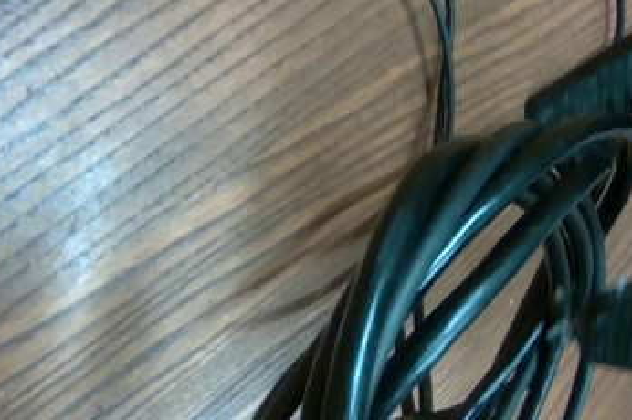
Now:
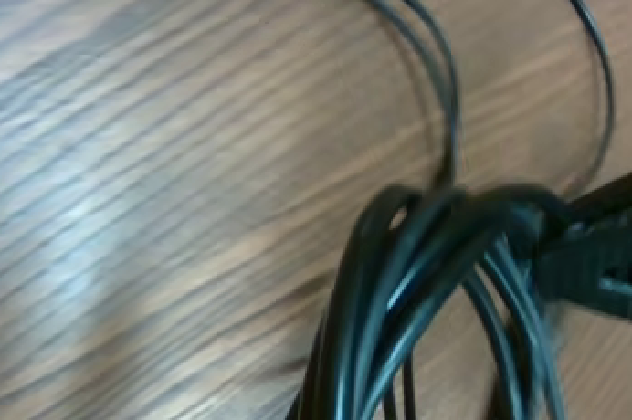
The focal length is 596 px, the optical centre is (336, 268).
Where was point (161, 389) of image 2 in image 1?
[144, 346]
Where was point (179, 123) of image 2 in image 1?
[152, 63]
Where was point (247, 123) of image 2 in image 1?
[226, 63]
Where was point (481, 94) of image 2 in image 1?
[476, 29]
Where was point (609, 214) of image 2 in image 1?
moved
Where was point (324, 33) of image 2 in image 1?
out of view
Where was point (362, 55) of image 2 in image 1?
out of view
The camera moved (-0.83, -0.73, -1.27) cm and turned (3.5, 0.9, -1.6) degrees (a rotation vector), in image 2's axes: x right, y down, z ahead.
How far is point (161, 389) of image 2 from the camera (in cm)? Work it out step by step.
In image 1: (144, 346)
Lens distortion: small
With the camera's turn undone = (144, 346) rotated by (-3.5, -0.9, 1.6) degrees = (129, 378)
Shift in x = 129 - 161 = -32 px
Pixels from centre = 129 - 336 = -207 px
Depth = (focal length * move right - pixels from centre * move ahead) / shift = (596 * (-0.83) - (-207) * (-1.27)) / (-32) = (-494.68 - 262.89) / (-32) = -757.57 / (-32) = 23.7 cm
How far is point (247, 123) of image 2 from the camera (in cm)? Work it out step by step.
In image 1: (226, 63)
Lens distortion: small
With the camera's turn undone = (226, 63) rotated by (-3.5, -0.9, 1.6) degrees = (224, 99)
Shift in y = 99 - 123 = -24 px
Pixels from centre = 99 - 268 = -169 px
Depth = (focal length * move down - pixels from centre * move ahead) / shift = (596 * (-0.73) - (-169) * (-1.27)) / (-24) = (-435.08 - 214.63) / (-24) = -649.71 / (-24) = 27.1 cm
